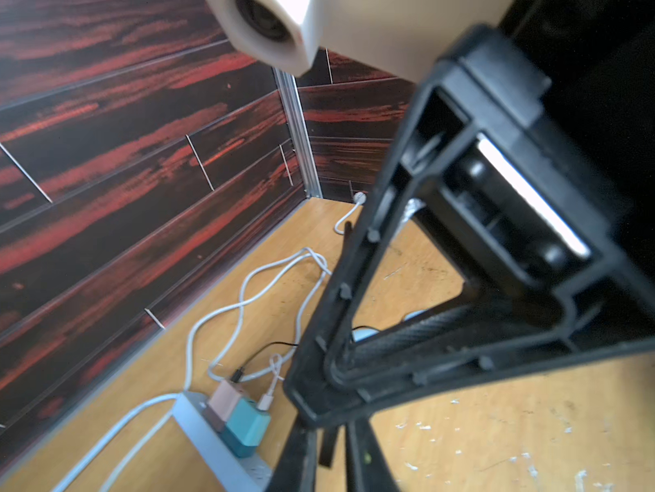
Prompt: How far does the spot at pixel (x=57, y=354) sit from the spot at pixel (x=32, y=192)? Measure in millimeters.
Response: 232 mm

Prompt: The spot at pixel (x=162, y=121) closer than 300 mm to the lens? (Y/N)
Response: N

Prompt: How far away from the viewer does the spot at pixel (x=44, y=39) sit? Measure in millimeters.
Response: 351 mm

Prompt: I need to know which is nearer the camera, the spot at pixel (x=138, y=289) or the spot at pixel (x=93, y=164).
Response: The spot at pixel (x=93, y=164)

